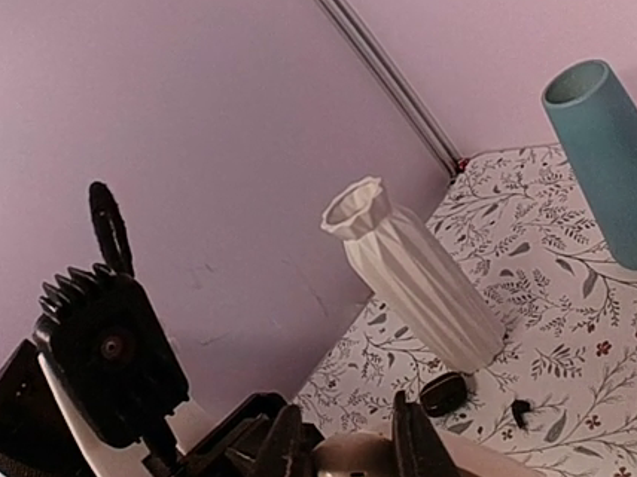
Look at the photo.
<question>To set a block down between the teal vase located at column 613, row 153 and the white ribbed vase located at column 392, row 248 in the image, which side of the white ribbed vase located at column 392, row 248 should it go on, right or left?</question>
<answer>right</answer>
<question>Suppose a tracker confused the two and placed the white ribbed vase located at column 392, row 248 at the teal vase located at column 613, row 153's location. In the image, is its error toward the right or left?</question>
<answer>right</answer>
